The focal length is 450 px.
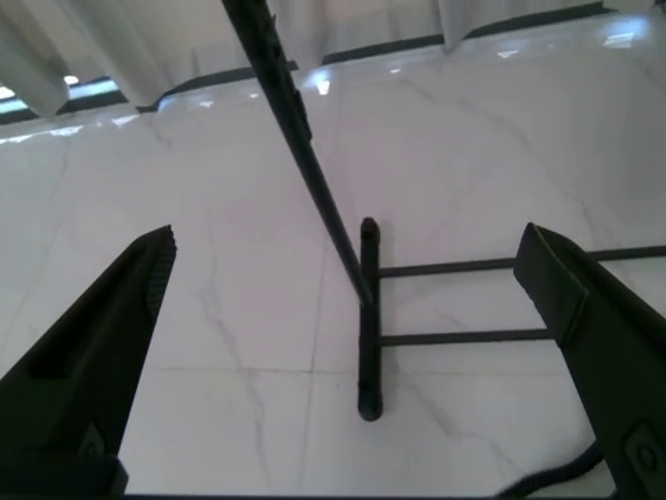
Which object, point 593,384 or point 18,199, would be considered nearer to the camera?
point 593,384

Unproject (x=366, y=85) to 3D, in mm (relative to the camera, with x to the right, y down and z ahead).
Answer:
(91, -446, 1225)

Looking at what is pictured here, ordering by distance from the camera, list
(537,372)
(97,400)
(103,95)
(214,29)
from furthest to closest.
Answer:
(103,95), (214,29), (537,372), (97,400)

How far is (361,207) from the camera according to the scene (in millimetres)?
1019

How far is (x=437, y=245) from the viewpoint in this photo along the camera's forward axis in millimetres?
921

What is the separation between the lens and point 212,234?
1081 mm

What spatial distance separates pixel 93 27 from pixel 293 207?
0.732 metres

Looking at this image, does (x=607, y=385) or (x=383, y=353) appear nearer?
(x=607, y=385)

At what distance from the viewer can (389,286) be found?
0.896m

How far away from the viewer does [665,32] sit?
107.1cm

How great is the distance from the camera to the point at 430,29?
47.31 inches

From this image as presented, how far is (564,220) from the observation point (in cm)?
88.6

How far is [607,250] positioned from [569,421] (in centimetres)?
32.0

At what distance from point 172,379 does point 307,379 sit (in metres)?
0.288

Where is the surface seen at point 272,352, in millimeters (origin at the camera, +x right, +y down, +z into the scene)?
(-120, 202, 884)

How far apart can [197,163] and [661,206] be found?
3.479 ft

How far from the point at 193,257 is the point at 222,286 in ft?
0.406

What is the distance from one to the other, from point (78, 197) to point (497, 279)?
1.143 metres

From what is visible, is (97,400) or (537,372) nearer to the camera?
(97,400)

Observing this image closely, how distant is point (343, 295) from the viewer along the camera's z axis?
2.992ft

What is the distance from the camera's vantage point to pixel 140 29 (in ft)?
4.054

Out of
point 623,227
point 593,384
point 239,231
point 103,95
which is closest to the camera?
point 593,384

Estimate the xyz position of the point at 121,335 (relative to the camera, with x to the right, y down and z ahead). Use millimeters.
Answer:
(-77, 31, 160)
